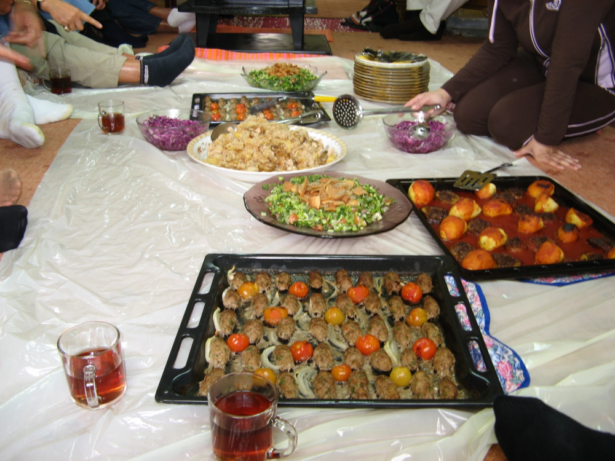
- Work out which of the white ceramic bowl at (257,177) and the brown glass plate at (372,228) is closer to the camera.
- The brown glass plate is closer.
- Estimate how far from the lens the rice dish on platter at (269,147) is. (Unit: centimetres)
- It's 172.2 cm away.
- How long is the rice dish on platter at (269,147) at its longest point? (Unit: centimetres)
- About 29.5 cm, I think.
